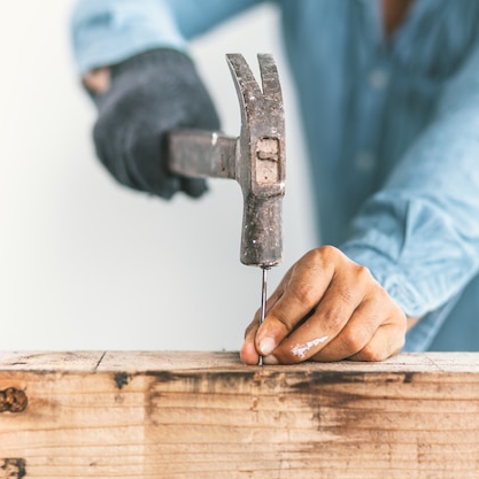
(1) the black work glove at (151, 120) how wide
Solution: 10.0 centimetres.
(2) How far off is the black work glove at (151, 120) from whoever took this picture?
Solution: 91.6 centimetres.
